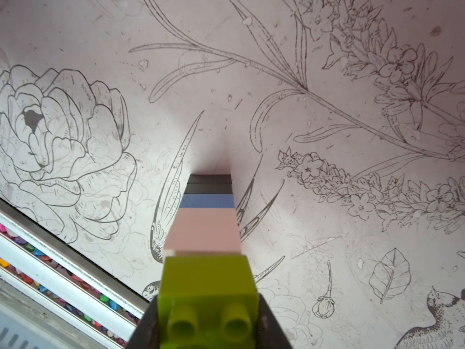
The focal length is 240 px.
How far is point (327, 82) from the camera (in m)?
0.166
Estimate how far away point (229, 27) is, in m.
0.160
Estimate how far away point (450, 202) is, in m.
0.183
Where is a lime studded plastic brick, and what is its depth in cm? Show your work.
Position in the image: (209, 295)
Opposite edges: (158, 321), (257, 318)
Span in the image = sqrt((257 - 158)**2 + (321 - 318)**2) = 99 px
True span ~ 2.9 cm
Depth = focal length * true span / span in the image = 240 * 2.9 / 99 = 7.0 cm
